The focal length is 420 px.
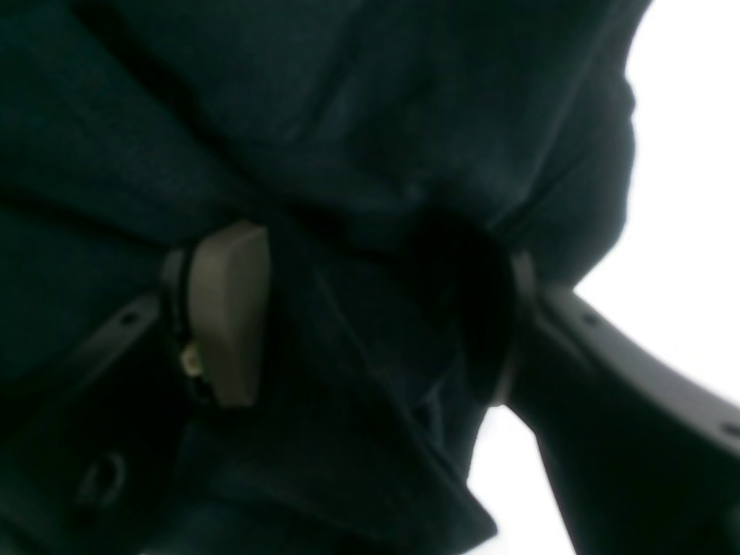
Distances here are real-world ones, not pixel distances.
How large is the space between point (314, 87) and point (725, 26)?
12.8 centimetres

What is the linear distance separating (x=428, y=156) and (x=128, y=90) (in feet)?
0.244

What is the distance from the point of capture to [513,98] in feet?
0.315

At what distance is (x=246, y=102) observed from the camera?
0.099 meters

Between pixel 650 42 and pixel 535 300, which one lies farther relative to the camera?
pixel 650 42

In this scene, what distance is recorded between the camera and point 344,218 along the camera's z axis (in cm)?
10.3

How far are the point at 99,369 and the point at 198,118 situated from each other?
2.55 inches

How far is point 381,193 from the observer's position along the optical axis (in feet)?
0.333

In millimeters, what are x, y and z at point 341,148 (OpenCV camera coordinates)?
(-7, -31, 103)

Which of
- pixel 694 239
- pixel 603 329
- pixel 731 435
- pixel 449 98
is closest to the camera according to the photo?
pixel 731 435

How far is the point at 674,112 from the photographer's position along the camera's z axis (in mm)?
132

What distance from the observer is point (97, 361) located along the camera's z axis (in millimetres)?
67

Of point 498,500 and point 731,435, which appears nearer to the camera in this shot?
point 731,435

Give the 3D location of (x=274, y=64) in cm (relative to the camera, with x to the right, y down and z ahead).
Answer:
(-2.2, -4.9, 9.7)

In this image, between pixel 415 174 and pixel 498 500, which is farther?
pixel 498 500

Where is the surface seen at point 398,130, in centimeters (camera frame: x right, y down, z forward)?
(0.7, -3.5, 10.0)

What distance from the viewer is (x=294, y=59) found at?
0.319 feet

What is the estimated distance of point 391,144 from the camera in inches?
3.97

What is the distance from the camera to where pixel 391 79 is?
0.099 metres

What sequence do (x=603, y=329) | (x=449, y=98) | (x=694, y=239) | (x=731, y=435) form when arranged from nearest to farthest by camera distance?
(x=731, y=435)
(x=603, y=329)
(x=449, y=98)
(x=694, y=239)

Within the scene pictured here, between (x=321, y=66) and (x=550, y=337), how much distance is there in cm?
7.7

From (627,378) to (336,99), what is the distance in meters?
0.083

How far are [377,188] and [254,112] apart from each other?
34mm
